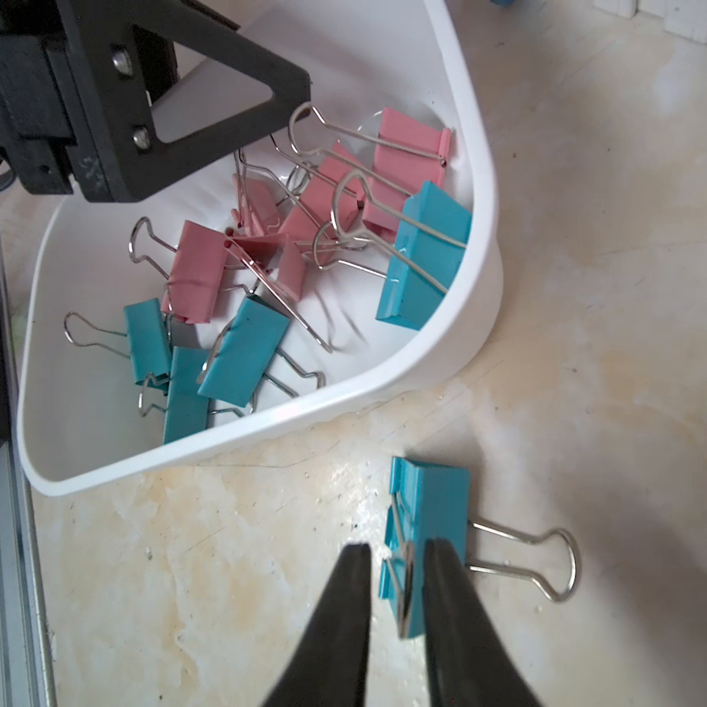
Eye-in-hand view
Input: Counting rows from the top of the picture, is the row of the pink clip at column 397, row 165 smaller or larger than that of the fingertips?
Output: smaller
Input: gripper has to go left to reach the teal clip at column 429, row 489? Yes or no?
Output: no
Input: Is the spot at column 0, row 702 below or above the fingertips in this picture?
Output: below
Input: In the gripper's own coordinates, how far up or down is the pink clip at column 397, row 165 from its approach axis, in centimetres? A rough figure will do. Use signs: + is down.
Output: -8
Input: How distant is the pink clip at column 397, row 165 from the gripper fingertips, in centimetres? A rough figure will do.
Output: 15
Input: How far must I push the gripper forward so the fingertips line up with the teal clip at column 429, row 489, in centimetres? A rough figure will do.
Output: 4
